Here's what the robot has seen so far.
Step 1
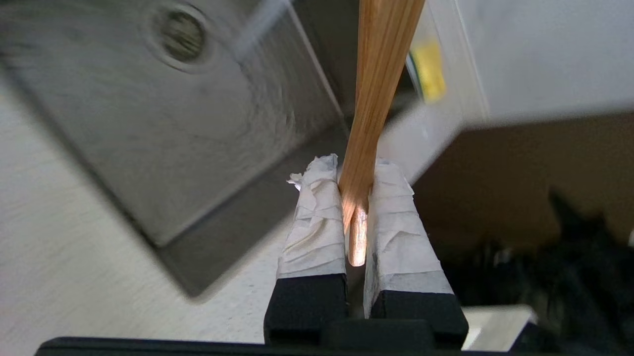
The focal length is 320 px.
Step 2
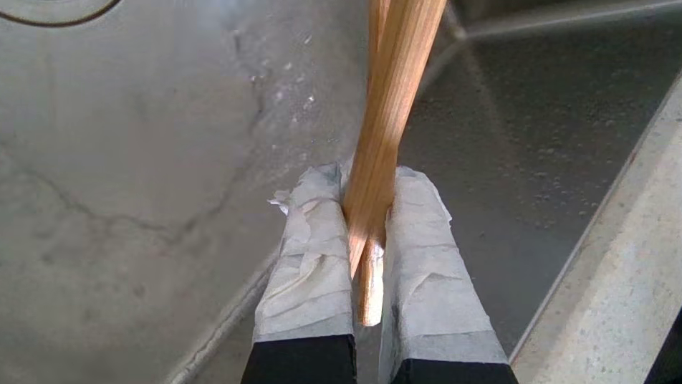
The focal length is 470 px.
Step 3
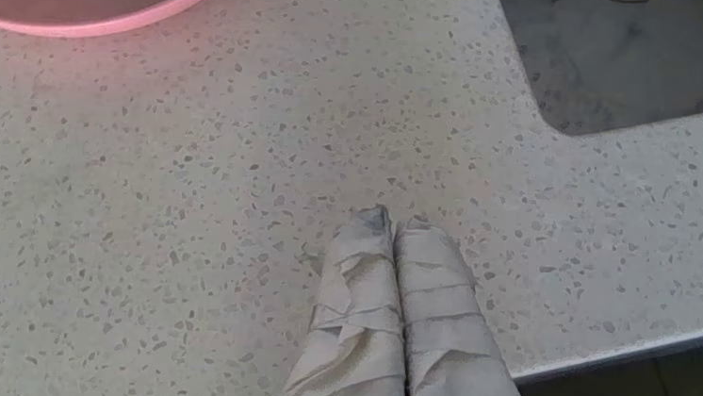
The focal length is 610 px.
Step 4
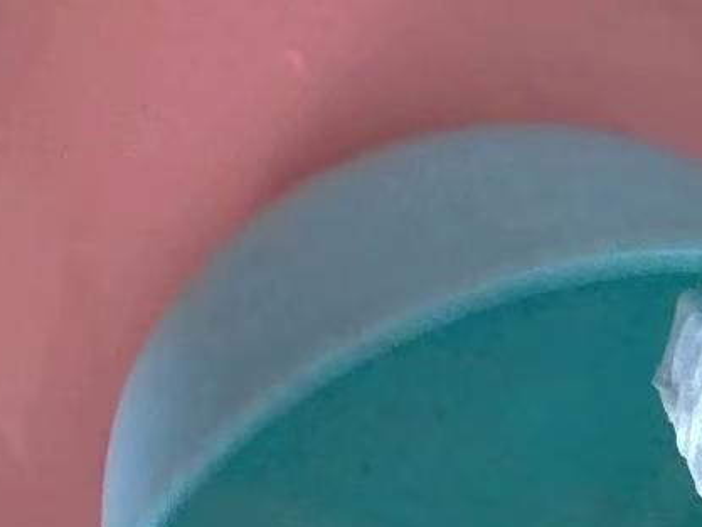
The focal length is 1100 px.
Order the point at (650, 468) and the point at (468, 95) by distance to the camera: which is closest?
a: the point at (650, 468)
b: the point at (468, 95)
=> b
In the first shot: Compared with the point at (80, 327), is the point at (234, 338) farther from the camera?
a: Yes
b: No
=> a
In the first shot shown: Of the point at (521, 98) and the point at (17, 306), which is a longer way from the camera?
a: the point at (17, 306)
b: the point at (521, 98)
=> b
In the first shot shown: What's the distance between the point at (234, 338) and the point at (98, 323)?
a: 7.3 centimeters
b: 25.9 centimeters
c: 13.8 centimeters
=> c
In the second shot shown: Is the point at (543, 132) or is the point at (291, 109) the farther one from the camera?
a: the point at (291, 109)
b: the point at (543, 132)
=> a
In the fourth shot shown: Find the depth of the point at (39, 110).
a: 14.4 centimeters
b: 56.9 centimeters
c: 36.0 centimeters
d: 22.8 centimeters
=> a
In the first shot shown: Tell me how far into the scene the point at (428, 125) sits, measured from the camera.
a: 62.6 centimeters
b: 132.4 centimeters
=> a
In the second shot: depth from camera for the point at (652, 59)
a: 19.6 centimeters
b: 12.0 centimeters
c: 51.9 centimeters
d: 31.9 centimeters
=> d
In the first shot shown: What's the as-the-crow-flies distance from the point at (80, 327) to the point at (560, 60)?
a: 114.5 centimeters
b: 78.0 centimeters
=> b
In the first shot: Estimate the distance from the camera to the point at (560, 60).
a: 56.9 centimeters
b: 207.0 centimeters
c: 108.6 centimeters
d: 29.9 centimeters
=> a
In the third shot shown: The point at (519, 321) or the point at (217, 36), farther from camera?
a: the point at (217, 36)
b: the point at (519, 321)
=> a
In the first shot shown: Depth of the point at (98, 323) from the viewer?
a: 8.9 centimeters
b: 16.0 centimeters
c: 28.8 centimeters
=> c
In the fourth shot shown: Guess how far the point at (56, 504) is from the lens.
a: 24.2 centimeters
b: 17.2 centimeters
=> b
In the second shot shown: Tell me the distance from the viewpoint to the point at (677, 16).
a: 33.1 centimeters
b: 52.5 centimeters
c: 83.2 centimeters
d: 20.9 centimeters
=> a
